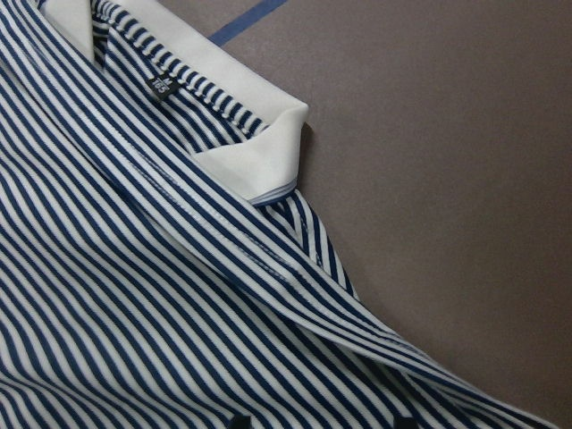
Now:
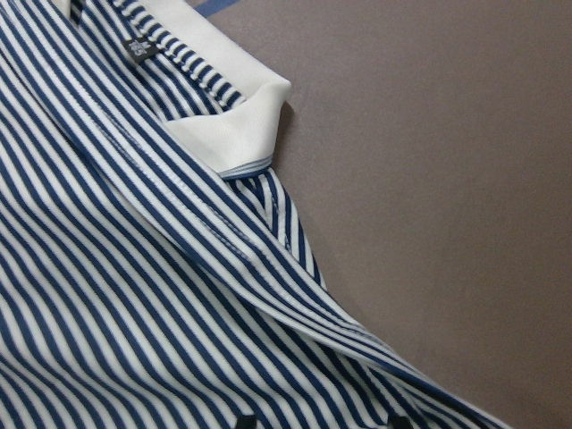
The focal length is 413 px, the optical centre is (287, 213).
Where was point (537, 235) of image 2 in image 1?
[560, 232]
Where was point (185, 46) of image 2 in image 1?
[204, 78]
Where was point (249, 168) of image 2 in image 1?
[277, 193]
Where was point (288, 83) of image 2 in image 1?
[305, 106]
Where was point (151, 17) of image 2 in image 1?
[170, 53]
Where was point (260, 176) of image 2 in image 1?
[287, 199]
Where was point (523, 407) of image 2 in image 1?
[556, 399]
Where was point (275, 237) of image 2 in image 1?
[308, 256]
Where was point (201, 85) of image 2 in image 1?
[223, 115]
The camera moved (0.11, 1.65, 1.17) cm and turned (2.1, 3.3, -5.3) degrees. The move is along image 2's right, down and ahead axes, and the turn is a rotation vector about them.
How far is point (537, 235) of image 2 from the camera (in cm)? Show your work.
Same point in image 1: (560, 232)
Lens distortion: small
Corrected for the turn = (560, 232) rotated by (-2.1, -3.3, 5.3) degrees = (524, 270)
Parallax in y = 270 − 235 = 35 px
Pixels from centre = 270 − 213 = 57 px
Depth = (focal length × move down − pixels from centre × move ahead) / parallax = (413 × 1.65 − 57 × 1.17) / 35 = (681.45 − 66.69) / 35 = 614.76 / 35 = 17.6 cm
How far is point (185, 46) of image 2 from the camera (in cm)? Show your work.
Same point in image 1: (204, 78)
Lens distortion: small
Corrected for the turn = (204, 78) rotated by (-2.1, -3.3, 5.3) degrees = (192, 85)
Parallax in y = 85 − 46 = 39 px
Pixels from centre = 85 − 213 = -128 px
Depth = (focal length × move down − pixels from centre × move ahead) / parallax = (413 × 1.65 − (-128) × 1.17) / 39 = (681.45 − (-149.76)) / 39 = 831.21 / 39 = 21.3 cm
